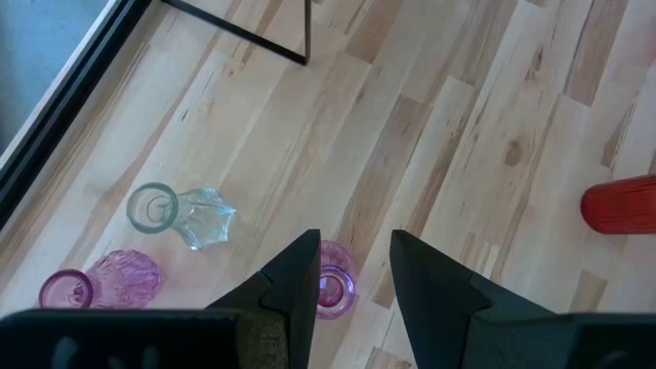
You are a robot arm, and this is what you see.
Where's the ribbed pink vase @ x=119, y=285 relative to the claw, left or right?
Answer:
Left.
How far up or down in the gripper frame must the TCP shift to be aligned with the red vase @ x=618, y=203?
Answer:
0.075 m down.
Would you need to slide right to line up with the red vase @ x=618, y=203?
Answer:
Yes.
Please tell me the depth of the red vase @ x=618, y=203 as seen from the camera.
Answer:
0.336 m.
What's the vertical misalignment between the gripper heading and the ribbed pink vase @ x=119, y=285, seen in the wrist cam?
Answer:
0.121 m down.
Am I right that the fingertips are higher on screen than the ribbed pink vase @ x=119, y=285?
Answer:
Yes.
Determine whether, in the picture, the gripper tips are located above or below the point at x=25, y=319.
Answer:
Above.
